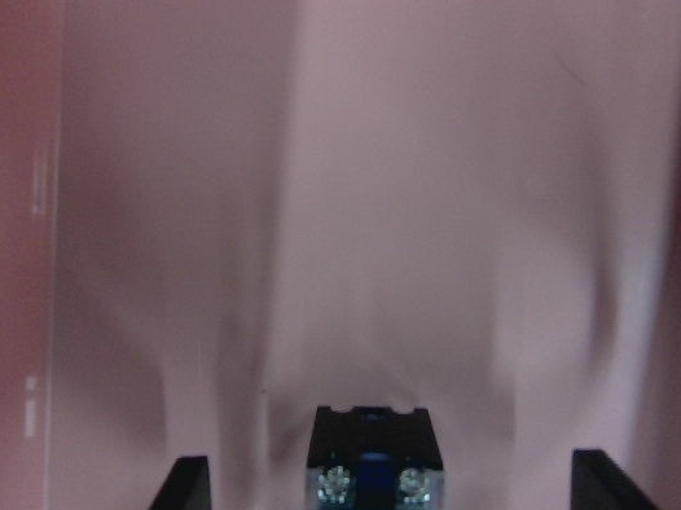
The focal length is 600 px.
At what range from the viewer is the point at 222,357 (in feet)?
0.524

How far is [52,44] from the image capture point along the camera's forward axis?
14.7cm

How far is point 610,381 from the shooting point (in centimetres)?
15.9

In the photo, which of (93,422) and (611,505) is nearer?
(611,505)

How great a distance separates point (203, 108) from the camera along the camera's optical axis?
0.495 ft

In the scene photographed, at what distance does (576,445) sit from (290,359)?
0.263ft

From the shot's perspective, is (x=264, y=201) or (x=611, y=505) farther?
(x=264, y=201)

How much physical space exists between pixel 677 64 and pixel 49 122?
0.156 meters

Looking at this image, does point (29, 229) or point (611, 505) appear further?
point (29, 229)

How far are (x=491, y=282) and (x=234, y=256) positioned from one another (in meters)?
0.067

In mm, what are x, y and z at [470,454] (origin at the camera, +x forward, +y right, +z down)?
(163, 35, 54)

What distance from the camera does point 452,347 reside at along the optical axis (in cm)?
15.9

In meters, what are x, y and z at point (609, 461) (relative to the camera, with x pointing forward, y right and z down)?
(0.137, 0.061, 0.047)

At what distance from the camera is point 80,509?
165mm

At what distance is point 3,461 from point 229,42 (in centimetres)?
11.9

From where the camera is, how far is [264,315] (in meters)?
0.158

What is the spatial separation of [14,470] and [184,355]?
0.169 ft

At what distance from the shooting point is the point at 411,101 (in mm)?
150

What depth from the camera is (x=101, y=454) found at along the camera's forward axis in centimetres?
16.3

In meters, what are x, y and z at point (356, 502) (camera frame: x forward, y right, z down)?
(0.128, 0.003, 0.053)

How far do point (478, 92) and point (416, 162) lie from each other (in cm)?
2.3
